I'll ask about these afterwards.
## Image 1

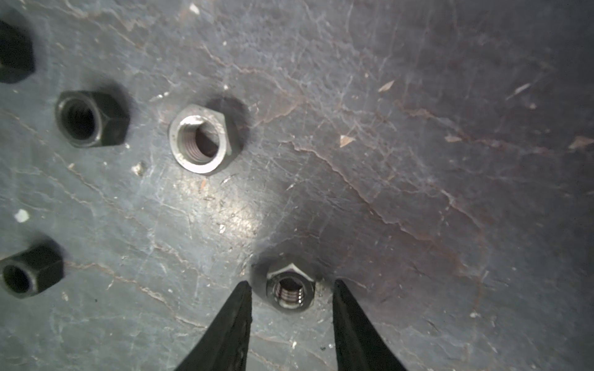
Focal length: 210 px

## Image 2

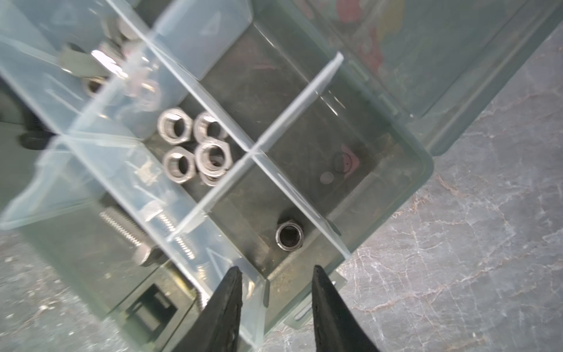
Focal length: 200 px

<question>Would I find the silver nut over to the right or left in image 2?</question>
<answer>left</answer>
